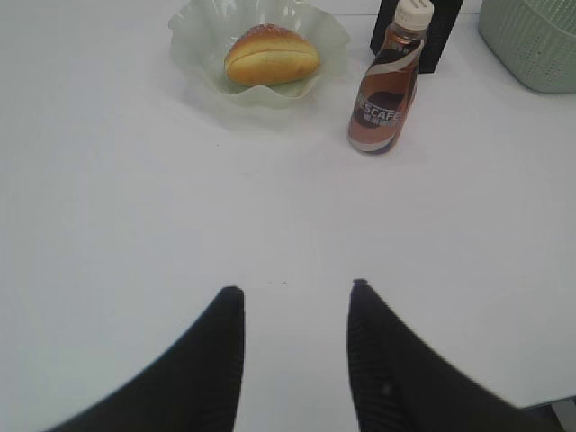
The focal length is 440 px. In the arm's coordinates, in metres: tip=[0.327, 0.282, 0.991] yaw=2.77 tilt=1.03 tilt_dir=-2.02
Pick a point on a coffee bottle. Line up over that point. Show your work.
Coffee bottle: pixel (387, 90)
Going straight down, the gripper lands: below the image
Gap right in the image ≈ 0.110 m
Gap up in the image ≈ 0.296 m
Image right, in the arm's axes = (cos(yaw), sin(yaw)) = (cos(2.77), sin(2.77)) = (-0.932, 0.363)
Image up, in the arm's axes = (-sin(yaw), cos(yaw)) = (-0.363, -0.932)
Move = gap right × image right + gap up × image up = 0.110 × (-0.932, 0.363) + 0.296 × (-0.363, -0.932) = (-0.210, -0.236) m
Goal = tip + move = (0.327, 0.282) + (-0.210, -0.236) = (0.117, 0.046) m
Distance to move = √((-0.210)² + (-0.236)²) = 0.316 m
Lined up before the move (within 0.02 m)? 0.316 ≥ 0.02, so no
